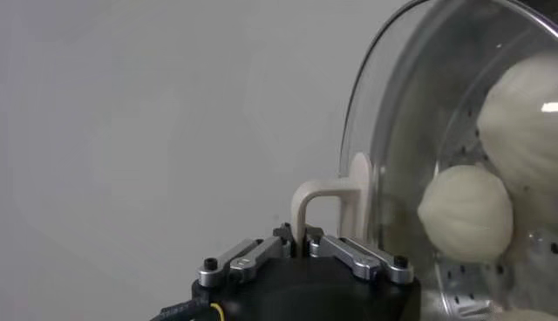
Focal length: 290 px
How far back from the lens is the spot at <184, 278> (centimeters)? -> approx. 50.3 centimetres
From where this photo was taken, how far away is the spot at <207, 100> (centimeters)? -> approx. 45.4 centimetres
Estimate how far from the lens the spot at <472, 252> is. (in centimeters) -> approx. 21.4 centimetres
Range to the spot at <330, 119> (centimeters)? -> approx. 46.2 centimetres
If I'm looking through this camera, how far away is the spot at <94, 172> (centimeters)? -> approx. 47.1 centimetres
